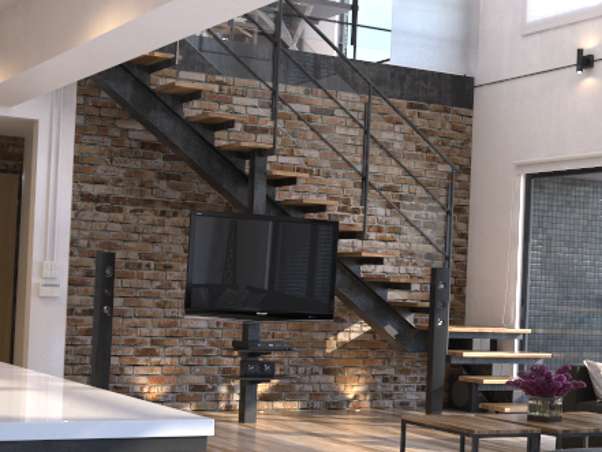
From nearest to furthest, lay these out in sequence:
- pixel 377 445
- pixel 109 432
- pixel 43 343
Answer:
pixel 109 432
pixel 377 445
pixel 43 343

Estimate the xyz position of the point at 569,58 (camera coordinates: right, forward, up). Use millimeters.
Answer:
(2161, 9776, 1347)

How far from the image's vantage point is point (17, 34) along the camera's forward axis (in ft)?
24.4

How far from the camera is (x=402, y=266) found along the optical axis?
10.4 metres

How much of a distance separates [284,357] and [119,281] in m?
1.56

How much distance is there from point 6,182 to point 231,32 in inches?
118

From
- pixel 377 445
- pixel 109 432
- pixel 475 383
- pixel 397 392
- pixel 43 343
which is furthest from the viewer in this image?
pixel 397 392

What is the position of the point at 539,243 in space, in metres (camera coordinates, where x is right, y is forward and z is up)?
(1.98, 10.05, -0.15)

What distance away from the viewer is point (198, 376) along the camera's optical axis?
9.49 m

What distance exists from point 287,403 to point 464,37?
141 inches

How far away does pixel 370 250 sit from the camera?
10.3 metres

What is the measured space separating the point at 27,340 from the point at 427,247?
311 cm

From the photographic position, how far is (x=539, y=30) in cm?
1010

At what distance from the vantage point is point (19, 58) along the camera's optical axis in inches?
289

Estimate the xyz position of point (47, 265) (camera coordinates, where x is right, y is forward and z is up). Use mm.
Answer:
(-1866, 8888, -292)

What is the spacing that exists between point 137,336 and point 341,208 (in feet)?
6.88

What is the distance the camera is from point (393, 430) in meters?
8.69

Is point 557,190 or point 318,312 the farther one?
point 557,190

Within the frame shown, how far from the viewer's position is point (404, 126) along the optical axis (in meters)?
10.5

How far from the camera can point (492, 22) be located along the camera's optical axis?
10700mm

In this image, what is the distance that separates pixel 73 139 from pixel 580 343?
424 centimetres

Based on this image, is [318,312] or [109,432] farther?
[318,312]

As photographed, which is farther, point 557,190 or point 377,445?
point 557,190
